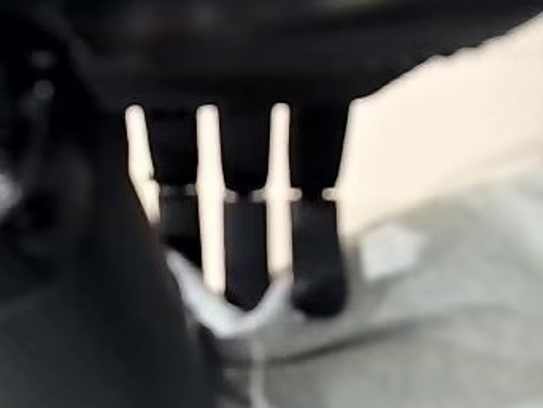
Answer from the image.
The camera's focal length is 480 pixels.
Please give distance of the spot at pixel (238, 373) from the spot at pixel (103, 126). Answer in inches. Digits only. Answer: 3.0
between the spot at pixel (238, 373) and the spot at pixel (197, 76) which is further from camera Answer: spot at pixel (238, 373)
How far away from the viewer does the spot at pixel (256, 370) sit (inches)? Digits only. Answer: 4.9
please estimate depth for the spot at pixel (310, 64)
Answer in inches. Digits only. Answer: 2.5
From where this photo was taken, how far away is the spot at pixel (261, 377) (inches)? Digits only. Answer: 4.9
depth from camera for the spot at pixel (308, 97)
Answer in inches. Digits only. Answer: 3.0
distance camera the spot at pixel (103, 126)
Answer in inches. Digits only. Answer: 2.8
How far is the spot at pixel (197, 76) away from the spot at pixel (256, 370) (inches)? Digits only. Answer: 3.4
